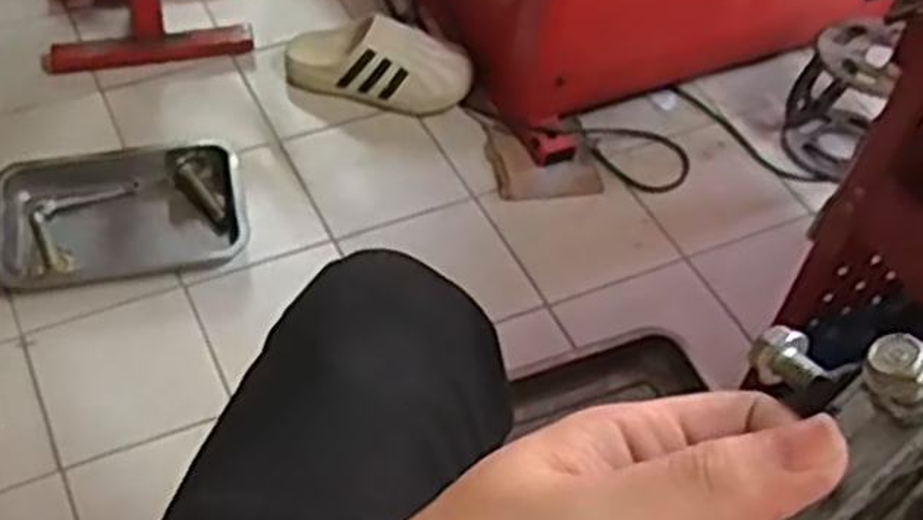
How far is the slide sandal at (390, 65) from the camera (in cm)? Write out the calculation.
Opposite edges: (287, 45), (471, 89)
Real size: about 26.4 cm
Size in the image = sqrt((471 - 287)^2 + (89 - 45)^2) = 189 px
Focal length: about 1030 px
Distance from the camera = focal length * real size / size in the image = 1030 * 26.4 / 189 = 143.9 cm
